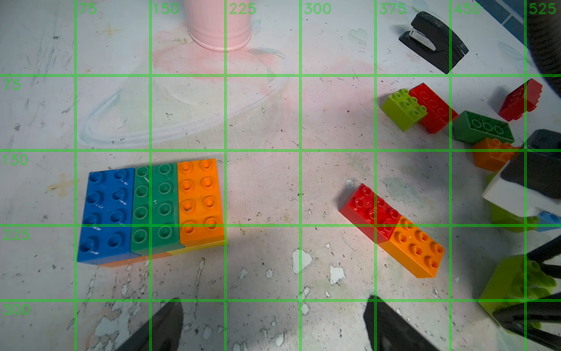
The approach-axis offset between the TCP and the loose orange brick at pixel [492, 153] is 17.5 cm.
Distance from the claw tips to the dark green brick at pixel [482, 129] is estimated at 34.7 cm.
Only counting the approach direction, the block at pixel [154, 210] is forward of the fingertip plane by 6.3 cm.
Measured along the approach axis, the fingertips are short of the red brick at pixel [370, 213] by 9.6 cm.
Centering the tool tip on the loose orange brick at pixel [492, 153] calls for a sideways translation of 27.3 cm right.
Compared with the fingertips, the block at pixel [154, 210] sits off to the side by 9.0 cm left.
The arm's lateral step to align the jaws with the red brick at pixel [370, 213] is 9.3 cm right.
